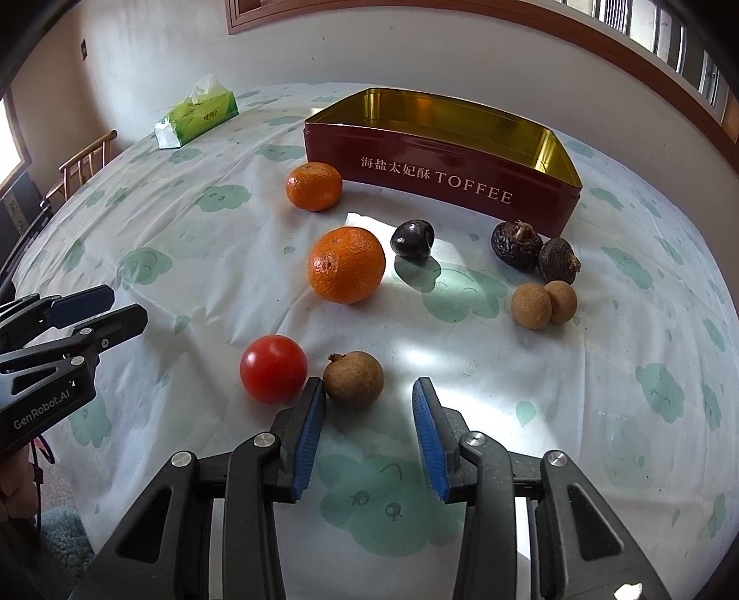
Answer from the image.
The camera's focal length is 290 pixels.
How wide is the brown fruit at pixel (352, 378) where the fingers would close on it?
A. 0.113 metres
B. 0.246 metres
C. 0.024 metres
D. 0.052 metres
C

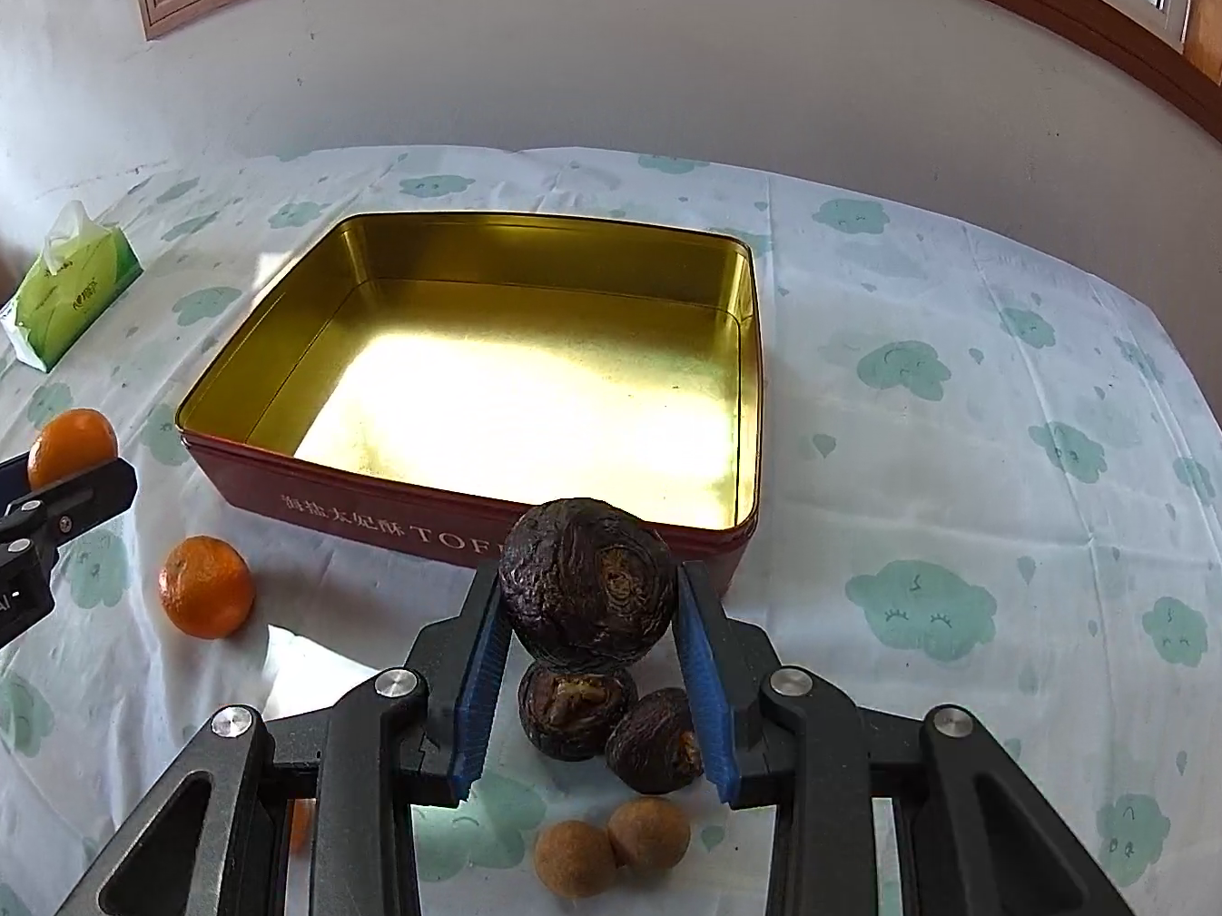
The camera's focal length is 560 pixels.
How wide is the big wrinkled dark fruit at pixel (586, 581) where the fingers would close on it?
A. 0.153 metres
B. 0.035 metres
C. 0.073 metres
B

